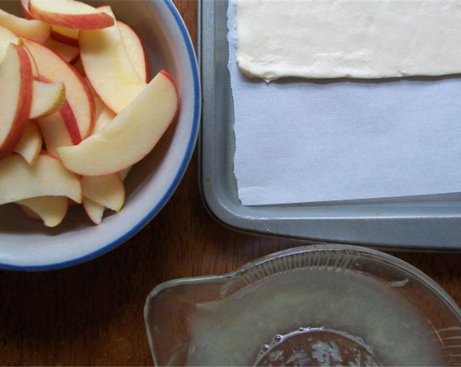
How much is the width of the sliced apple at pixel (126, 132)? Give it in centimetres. 2.4
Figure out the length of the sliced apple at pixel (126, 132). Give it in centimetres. 6.5
